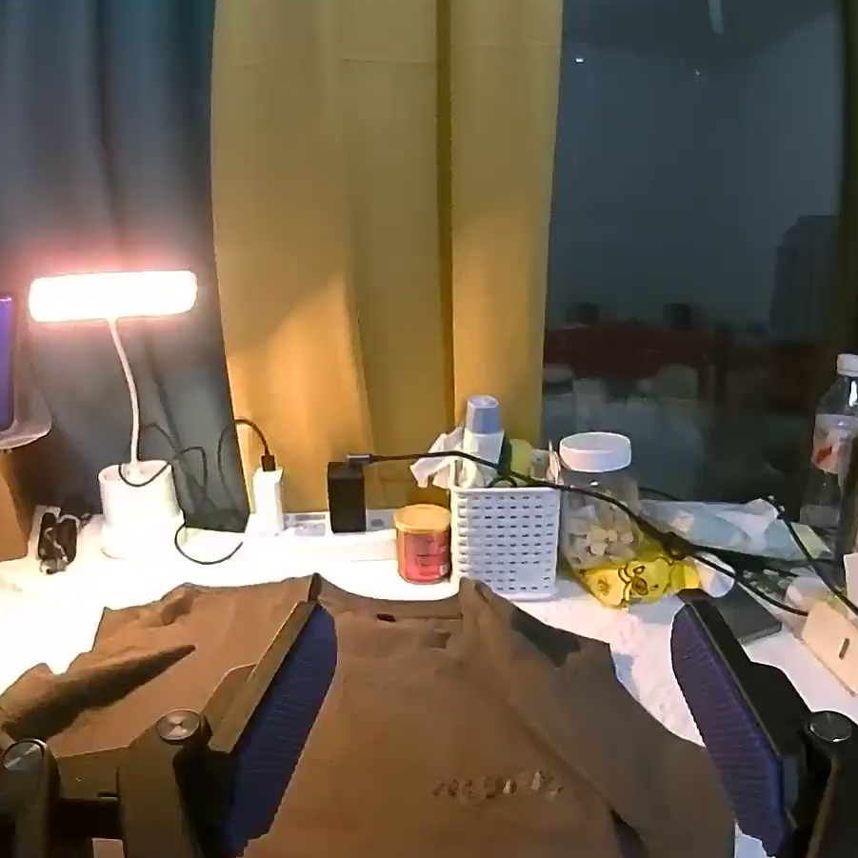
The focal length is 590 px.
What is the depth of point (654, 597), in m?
0.510
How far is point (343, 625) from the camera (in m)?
0.466
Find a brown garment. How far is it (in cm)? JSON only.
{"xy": [491, 850], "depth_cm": 27.2}
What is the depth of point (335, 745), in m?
0.343
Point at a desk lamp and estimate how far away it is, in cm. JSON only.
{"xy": [142, 514], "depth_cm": 56.1}
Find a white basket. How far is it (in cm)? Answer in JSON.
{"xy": [502, 528], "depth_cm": 50.2}
